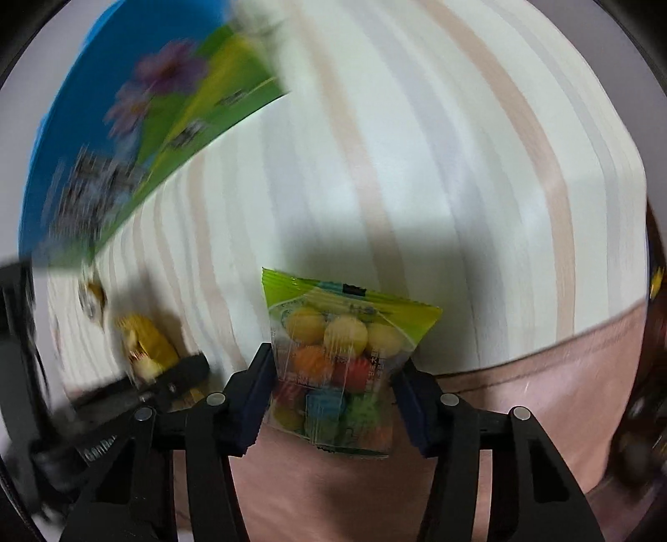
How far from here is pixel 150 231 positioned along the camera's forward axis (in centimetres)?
16.7

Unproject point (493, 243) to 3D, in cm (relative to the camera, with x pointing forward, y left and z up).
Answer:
(9.3, -7.0, 1.7)

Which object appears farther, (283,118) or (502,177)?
(283,118)

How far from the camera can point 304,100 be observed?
0.119 m

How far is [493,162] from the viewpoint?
0.295ft

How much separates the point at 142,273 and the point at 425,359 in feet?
0.718

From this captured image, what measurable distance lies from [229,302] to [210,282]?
19mm

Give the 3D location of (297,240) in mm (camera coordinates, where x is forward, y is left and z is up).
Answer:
(123, 16, 20)

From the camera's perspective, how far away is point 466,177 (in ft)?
0.311

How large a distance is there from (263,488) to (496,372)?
0.592 feet

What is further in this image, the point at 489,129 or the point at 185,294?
the point at 185,294

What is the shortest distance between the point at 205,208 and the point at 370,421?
15.0 cm

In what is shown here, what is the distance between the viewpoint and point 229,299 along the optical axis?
0.143m

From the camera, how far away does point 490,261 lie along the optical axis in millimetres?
94

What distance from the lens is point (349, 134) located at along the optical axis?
0.112 m

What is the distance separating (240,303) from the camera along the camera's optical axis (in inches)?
5.52

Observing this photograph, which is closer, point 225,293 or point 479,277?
point 479,277
